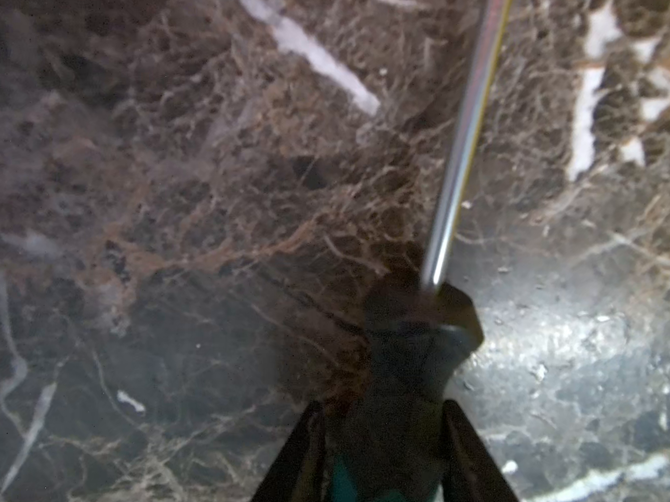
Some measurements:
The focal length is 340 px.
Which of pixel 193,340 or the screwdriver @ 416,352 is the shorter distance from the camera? the screwdriver @ 416,352
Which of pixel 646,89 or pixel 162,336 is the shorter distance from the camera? pixel 646,89
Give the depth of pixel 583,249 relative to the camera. 8.2 cm
